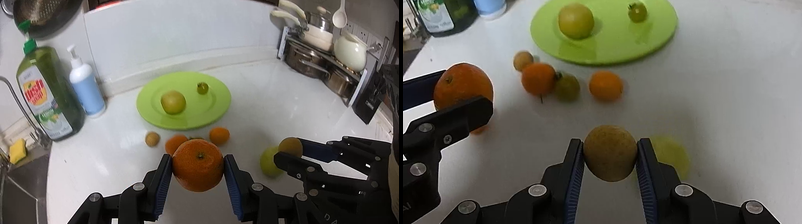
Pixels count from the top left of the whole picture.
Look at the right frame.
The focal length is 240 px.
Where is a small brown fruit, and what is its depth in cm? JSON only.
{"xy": [522, 60], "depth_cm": 29.6}
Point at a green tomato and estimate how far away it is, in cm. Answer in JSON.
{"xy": [567, 87], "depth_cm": 25.7}
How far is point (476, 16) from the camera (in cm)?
43.1
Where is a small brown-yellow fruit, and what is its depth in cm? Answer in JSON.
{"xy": [609, 153], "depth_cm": 10.8}
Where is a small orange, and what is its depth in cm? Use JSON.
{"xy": [604, 85], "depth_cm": 25.3}
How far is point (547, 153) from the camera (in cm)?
22.7
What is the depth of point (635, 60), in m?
0.312
